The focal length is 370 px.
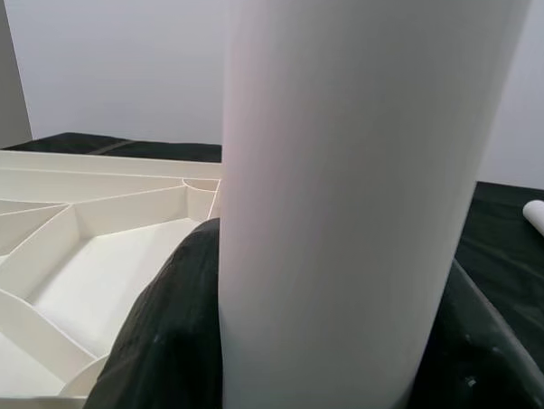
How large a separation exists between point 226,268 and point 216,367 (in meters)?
0.017

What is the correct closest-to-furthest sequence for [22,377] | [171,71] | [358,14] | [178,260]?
[358,14] → [178,260] → [22,377] → [171,71]

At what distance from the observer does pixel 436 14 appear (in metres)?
0.045

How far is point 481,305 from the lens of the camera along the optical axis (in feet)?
0.202

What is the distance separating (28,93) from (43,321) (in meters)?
0.581

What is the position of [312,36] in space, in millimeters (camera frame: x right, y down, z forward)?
(5, -21, 46)

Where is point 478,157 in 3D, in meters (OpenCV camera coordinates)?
(0.033, -0.007, 0.058)

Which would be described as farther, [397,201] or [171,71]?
[171,71]

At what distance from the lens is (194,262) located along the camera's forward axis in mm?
65

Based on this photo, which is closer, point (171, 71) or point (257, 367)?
point (257, 367)

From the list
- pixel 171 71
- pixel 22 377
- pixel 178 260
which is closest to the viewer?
pixel 178 260

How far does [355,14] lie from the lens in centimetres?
4.4

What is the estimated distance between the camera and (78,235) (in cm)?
28.7

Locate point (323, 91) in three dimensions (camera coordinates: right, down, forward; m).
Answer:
(0.007, -0.015, 0.049)

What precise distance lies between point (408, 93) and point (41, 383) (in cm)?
21.1

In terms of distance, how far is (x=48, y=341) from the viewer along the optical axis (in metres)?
0.191

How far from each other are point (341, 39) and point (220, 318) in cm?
4.6

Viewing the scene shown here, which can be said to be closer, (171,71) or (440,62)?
(440,62)

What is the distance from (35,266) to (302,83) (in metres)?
0.258

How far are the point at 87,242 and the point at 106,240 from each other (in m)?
0.014

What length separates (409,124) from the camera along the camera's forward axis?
0.050 meters

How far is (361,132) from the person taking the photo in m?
0.050

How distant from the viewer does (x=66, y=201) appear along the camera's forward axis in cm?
29.4
